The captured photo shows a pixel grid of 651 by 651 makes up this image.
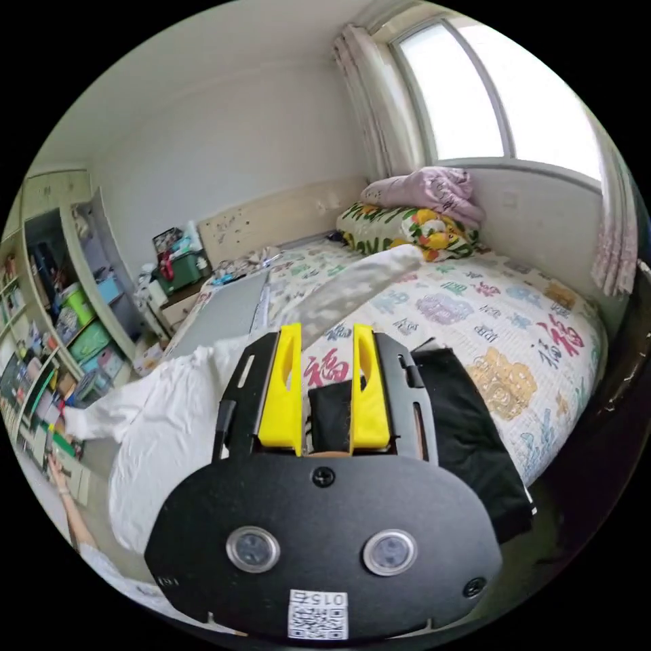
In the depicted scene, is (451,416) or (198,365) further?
(198,365)

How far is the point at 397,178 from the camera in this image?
3.827 feet

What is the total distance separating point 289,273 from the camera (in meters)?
1.47

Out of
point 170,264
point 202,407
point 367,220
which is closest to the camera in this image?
point 202,407

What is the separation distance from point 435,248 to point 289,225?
1917 mm

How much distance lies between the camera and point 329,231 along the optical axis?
243.3 centimetres

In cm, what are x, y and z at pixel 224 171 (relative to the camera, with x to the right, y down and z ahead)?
(-131.0, -202.7, 174.9)

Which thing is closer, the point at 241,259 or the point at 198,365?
the point at 198,365

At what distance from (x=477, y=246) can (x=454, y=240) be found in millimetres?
342

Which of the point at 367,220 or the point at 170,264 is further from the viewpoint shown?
the point at 170,264

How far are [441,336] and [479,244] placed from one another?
122.5 centimetres

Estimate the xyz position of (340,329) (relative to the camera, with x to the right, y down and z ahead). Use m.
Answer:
(0.050, -0.004, 0.719)

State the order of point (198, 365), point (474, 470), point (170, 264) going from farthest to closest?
point (170, 264), point (198, 365), point (474, 470)

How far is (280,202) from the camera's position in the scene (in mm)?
2127

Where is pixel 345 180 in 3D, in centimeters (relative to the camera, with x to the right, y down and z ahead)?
(25.2, -202.3, 212.2)

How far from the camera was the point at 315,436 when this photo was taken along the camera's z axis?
12.66 inches

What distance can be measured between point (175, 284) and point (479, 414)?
2881 mm

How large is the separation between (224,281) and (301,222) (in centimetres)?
127.5

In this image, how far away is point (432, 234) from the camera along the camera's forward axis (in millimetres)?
1016

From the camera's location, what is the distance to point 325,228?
2410mm

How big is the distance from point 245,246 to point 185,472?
251.9 cm

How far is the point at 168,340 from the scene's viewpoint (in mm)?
2061

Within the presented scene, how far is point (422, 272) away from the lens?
0.99 m
